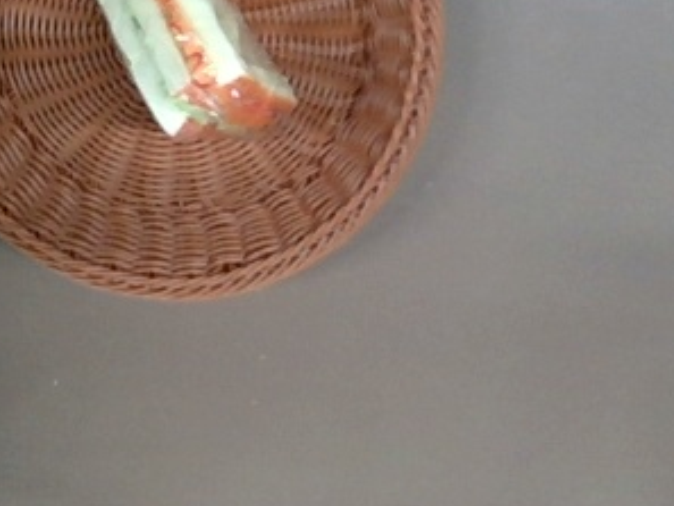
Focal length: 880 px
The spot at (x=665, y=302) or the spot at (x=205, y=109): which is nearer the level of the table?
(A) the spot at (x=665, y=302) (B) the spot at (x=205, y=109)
(A)
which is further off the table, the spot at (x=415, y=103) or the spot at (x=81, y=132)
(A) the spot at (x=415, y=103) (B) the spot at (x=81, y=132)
(A)
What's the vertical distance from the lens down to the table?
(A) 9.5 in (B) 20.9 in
(B)
